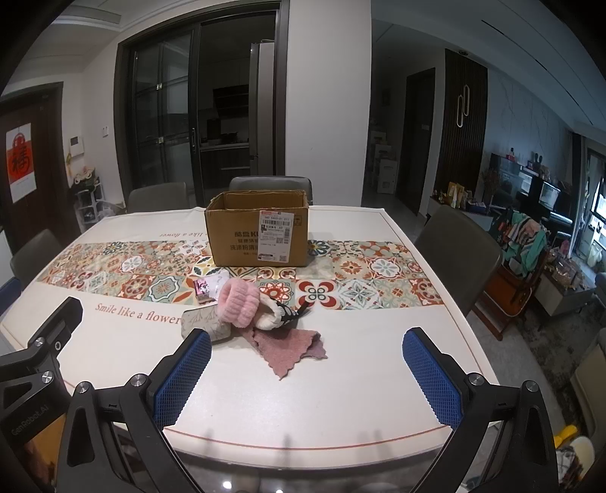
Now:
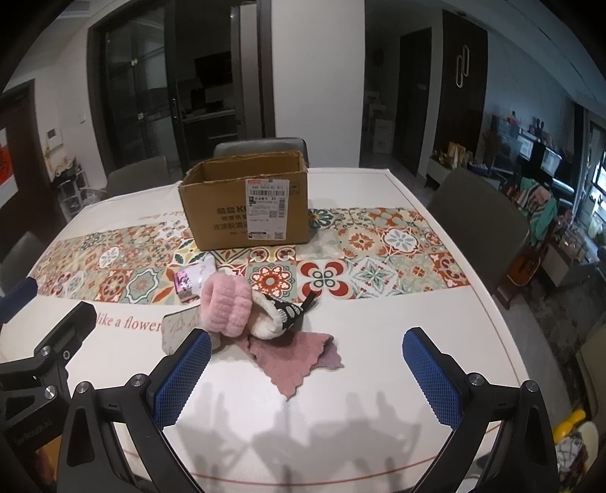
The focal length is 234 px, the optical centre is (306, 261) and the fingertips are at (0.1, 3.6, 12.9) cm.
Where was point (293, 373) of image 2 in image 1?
[286, 359]
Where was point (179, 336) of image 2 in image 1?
[196, 326]
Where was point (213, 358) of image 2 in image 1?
[223, 347]
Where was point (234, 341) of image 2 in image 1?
[241, 333]
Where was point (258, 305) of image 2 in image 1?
[264, 304]
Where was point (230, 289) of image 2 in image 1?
[244, 289]
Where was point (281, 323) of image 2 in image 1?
[280, 316]
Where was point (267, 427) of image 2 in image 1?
[263, 401]
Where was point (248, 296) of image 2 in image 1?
[257, 296]
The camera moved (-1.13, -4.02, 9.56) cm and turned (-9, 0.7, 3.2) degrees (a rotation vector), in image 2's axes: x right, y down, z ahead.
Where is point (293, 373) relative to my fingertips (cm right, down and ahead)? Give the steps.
Same point in image 1: (286, 359)
Lens distortion: small
Without the rotation = (286, 359) rotated by (9, -0.7, -3.2) degrees = (288, 319)
Parallax in y = 319 − 373 = -54 px
Pixels from centre = 319 − 261 = 58 px
Depth = (focal length × move down − pixels from centre × move ahead) ÷ parallax = (234 × (-4.02) − 58 × 9.56) ÷ (-54) = (-940.68 − 554.48) ÷ (-54) = -1495.16 ÷ (-54) = 27.7 cm
Right of the camera ≈ -1.7 cm
Down from the camera ≈ 14.4 cm
From the fingertips = (right, down, depth) − fingertips = (-1.7, 14.4, 27.7) − (0.1, 3.6, 12.9) = (-1.8, 10.8, 14.8) cm
Is that point where the fingertips would close? no
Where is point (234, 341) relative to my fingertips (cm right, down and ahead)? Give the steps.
Same point in image 1: (241, 333)
Lens distortion: small
Without the rotation = (241, 333) rotated by (9, -0.7, -3.2) degrees = (243, 298)
Parallax in y = 298 − 341 = -43 px
Pixels from centre = 298 − 261 = 37 px
Depth = (focal length × move down − pixels from centre × move ahead) ÷ parallax = (234 × (-4.02) − 37 × 9.56) ÷ (-43) = (-940.68 − 353.72) ÷ (-43) = -1294.4 ÷ (-43) = 30.1 cm
Right of the camera ≈ -10.0 cm
Down from the camera ≈ 11.2 cm
From the fingertips = (right, down, depth) − fingertips = (-10.0, 11.2, 30.1) − (0.1, 3.6, 12.9) = (-10.1, 7.6, 17.2) cm
Is that point where the fingertips would close? no
